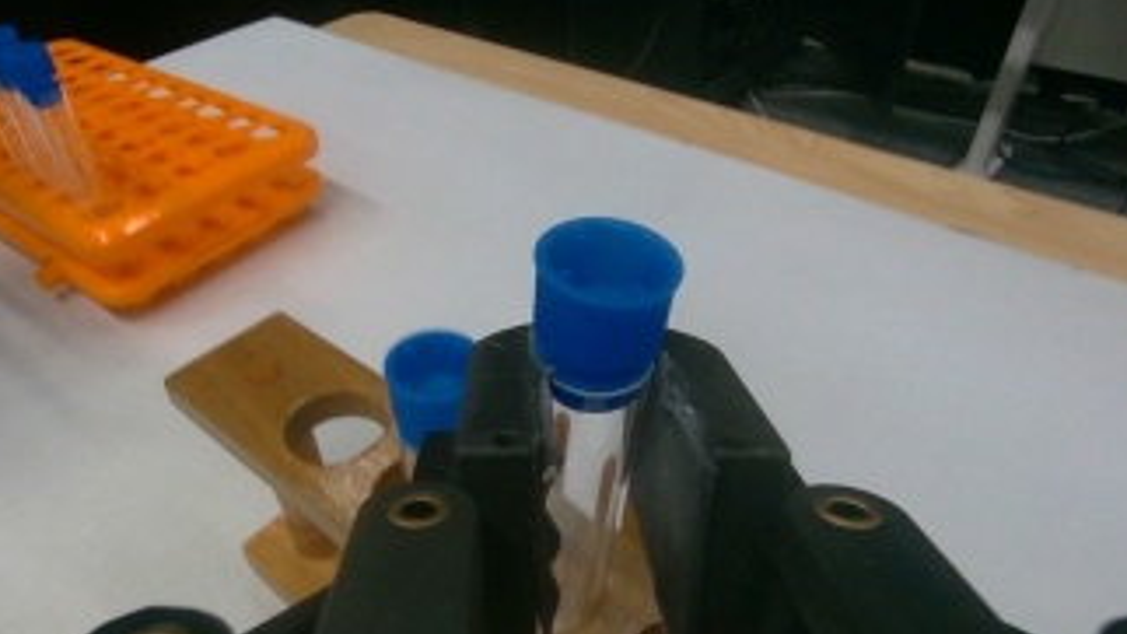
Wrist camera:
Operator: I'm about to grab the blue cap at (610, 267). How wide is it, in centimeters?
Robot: 1.3cm
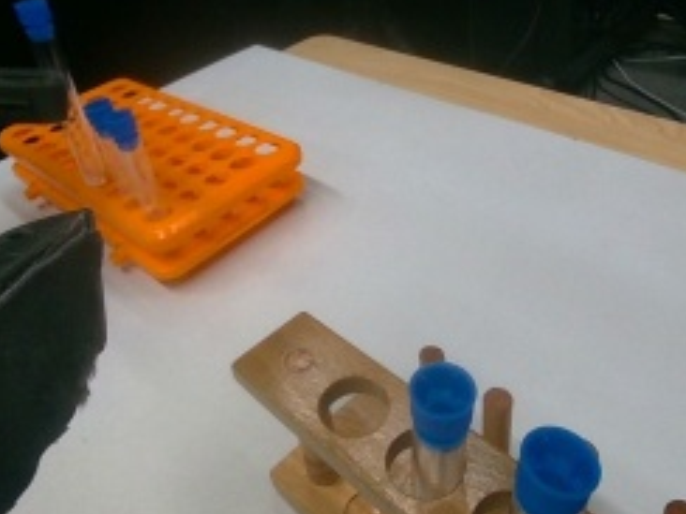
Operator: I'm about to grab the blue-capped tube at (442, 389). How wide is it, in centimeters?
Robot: 1.3cm
